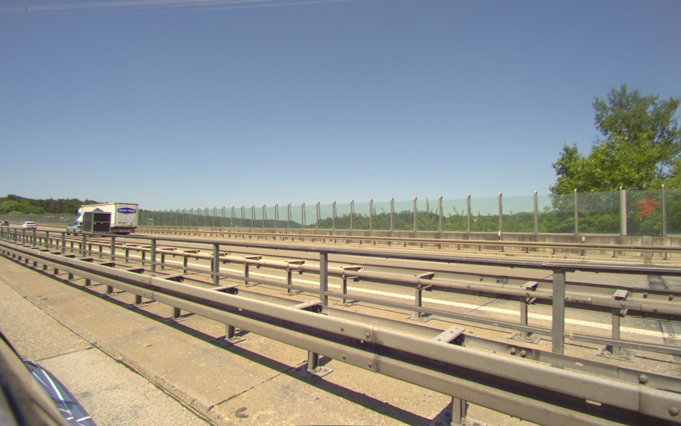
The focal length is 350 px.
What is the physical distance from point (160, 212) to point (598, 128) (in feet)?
189

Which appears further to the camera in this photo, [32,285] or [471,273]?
[471,273]

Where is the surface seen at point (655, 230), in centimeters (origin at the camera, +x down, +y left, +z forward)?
(119, -2111, 2334)

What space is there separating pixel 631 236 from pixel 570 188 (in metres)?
9.04

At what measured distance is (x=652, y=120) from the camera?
103 feet

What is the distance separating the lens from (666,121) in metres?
32.9

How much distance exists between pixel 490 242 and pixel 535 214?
617 cm

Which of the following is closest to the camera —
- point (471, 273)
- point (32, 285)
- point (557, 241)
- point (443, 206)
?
point (32, 285)

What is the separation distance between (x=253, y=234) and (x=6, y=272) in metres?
29.0

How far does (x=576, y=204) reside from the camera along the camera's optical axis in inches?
780

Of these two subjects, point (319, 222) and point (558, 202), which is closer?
point (558, 202)

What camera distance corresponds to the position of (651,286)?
353 inches

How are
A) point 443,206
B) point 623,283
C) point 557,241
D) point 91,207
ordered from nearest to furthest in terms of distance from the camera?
point 623,283, point 557,241, point 443,206, point 91,207

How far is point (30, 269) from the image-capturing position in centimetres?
1026

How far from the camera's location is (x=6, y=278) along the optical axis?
8757mm

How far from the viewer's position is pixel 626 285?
9.03 metres

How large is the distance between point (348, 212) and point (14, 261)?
21745 mm

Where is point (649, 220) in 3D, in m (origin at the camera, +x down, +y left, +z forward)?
(0.45, -17.42, 19.61)

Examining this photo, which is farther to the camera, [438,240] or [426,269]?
[438,240]

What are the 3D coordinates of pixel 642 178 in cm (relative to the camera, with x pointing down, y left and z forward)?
(-183, -1760, 2028)

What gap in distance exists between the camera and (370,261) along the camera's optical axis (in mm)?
15226

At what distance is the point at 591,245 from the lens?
18.2 meters

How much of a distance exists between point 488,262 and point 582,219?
8.54m
